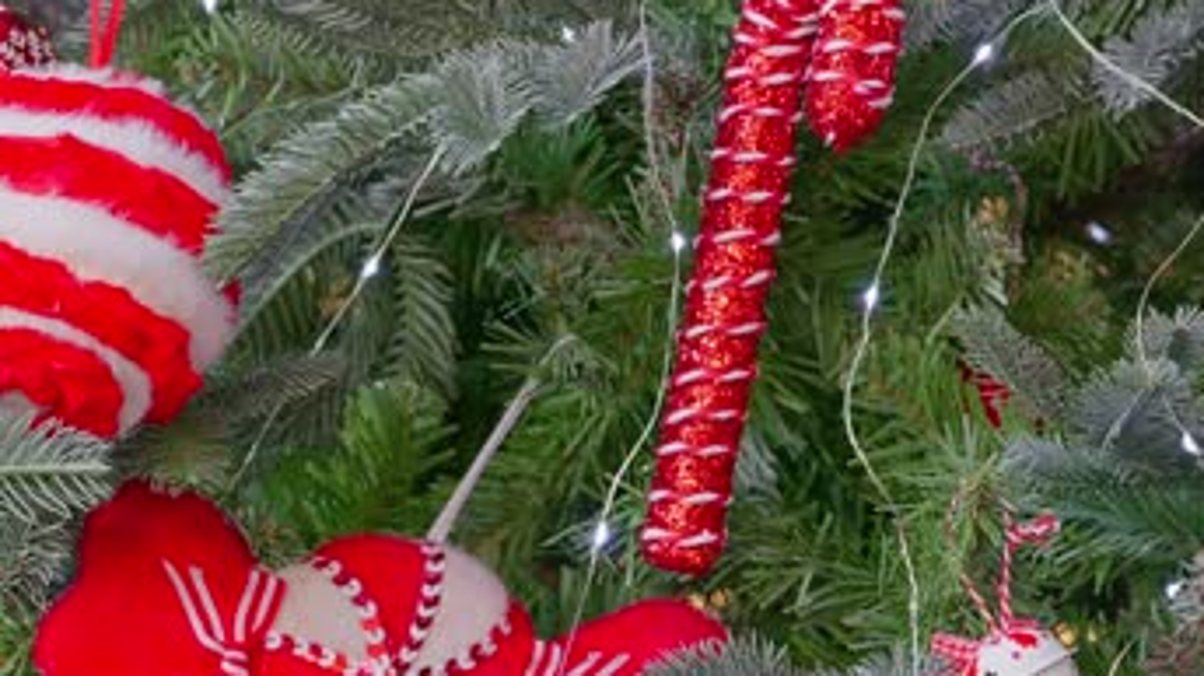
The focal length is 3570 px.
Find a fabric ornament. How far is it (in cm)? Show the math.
Pixel: (288, 660)
Opposite edges: (43, 674), (715, 625)
Apparent size = sqrt((715 - 43)^2 + (674 - 625)^2) = 674 px
Real size: about 18.9 cm
Depth = focal length * real size / apparent size = 3570 * 18.9 / 674 = 100.1 cm
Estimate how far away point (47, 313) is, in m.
0.957
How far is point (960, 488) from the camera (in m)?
0.997
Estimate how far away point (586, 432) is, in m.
1.101
